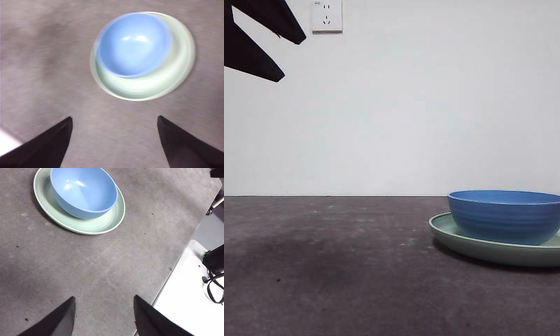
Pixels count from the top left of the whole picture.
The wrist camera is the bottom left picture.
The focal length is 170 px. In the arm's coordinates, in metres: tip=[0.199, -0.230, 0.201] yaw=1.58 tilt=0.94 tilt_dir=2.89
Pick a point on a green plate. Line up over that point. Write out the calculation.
Green plate: pixel (95, 225)
Spot straight below the gripper: (67, 334)
Error right in the image ~ 0.032 m
Error up in the image ~ 0.220 m
Image right, in the arm's axes = (cos(yaw), sin(yaw)) = (cos(1.58), sin(1.58)) = (-0.009, 1.000)
Image up, in the arm's axes = (-sin(yaw), cos(yaw)) = (-1.000, -0.009)
Move = error right * image right + error up * image up = 0.032 * (-0.009, 1.000) + 0.220 * (-1.000, -0.009) = (-0.220, 0.030) m
Goal = tip + move = (0.199, -0.230) + (-0.220, 0.030) = (-0.021, -0.200) m
Length of the move = sqrt((-0.220)**2 + 0.030**2) = 0.222 m
Already lined up (within 0.02 m)? 0.222 >= 0.02, so no
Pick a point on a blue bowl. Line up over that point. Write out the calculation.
Blue bowl: pixel (84, 191)
Spot straight below the gripper: (67, 334)
Error right in the image ~ 0.001 m
Error up in the image ~ 0.303 m
Image right, in the arm's axes = (cos(yaw), sin(yaw)) = (cos(1.58), sin(1.58)) = (-0.009, 1.000)
Image up, in the arm's axes = (-sin(yaw), cos(yaw)) = (-1.000, -0.009)
Move = error right * image right + error up * image up = 0.001 * (-0.009, 1.000) + 0.303 * (-1.000, -0.009) = (-0.303, -0.002) m
Goal = tip + move = (0.199, -0.230) + (-0.303, -0.002) = (-0.104, -0.232) m
Length of the move = sqrt((-0.303)**2 + (-0.002)**2) = 0.303 m
Already lined up (within 0.02 m)? 0.303 >= 0.02, so no
